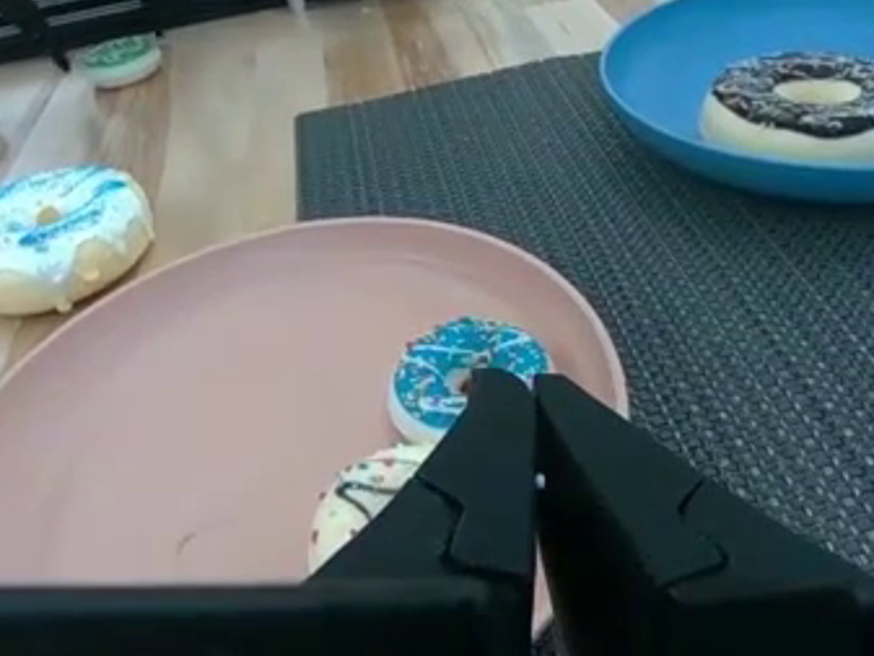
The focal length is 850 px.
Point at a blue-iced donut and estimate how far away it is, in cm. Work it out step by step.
Location: (465, 346)
Endpoints: (389, 412), (522, 330)
Size in the image = √((522 − 389)² + (412 − 330)²) = 156 px
Actual size ≈ 4.6 cm
Depth = focal length × actual size / size in the image = 850 × 4.6 / 156 = 25.1 cm
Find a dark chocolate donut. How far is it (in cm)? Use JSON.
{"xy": [748, 81], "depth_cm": 34.0}
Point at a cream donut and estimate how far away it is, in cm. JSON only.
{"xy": [50, 237], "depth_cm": 33.1}
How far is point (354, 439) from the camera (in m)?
0.252
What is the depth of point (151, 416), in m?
0.273
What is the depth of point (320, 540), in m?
0.204
